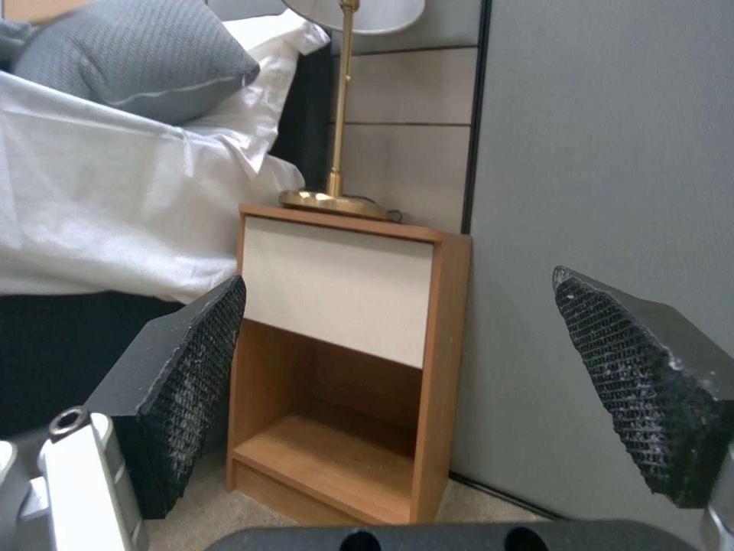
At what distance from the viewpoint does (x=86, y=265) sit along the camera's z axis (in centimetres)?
53.2

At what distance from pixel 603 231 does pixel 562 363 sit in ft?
0.75

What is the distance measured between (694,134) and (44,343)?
1.12 metres

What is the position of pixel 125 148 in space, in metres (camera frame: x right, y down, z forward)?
(-0.373, -0.146, 0.567)

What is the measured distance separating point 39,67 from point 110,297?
0.973ft

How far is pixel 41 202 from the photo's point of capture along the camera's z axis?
0.48 meters

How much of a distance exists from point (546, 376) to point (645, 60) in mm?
518

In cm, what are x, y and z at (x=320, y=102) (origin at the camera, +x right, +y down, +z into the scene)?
(-12.6, -33.6, 97.2)

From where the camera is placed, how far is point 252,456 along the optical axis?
2.581ft

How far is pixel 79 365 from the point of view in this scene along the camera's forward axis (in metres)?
0.56

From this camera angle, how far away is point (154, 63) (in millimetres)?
641

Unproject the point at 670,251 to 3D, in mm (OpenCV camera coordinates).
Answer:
(596, -35, 733)

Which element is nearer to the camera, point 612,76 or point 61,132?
point 61,132

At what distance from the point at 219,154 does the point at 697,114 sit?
2.973 ft

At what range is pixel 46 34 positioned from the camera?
61.7 centimetres

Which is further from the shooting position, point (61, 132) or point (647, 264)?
point (647, 264)

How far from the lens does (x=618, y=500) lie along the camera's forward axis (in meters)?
0.81

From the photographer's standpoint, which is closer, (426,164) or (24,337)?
(24,337)

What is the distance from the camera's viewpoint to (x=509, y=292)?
2.797 ft

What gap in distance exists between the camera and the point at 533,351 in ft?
2.77

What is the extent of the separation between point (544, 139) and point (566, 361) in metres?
0.37
